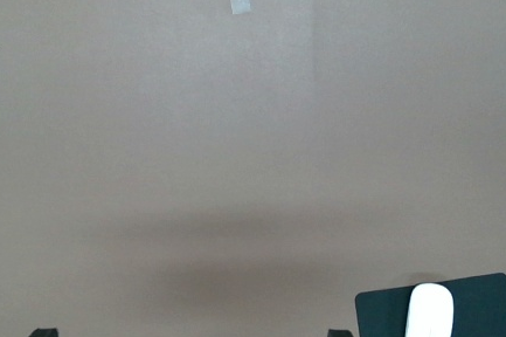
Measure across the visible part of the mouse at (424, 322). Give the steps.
Physical size ≈ 6.1 cm
Opposite edges: (406, 320), (452, 325)
Apparent size = sqrt((452 - 406)^2 + (325 - 320)^2) = 46 px
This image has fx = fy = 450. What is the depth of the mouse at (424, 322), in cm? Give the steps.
Distance from the camera = focal length * physical size / apparent size = 450 * 6.1 / 46 = 59.7 cm
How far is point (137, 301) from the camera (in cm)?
64.3
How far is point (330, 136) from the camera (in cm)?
59.4
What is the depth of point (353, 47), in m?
0.576
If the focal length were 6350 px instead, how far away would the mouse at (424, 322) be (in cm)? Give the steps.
Distance from the camera = focal length * physical size / apparent size = 6350 * 6.1 / 46 = 842.1 cm
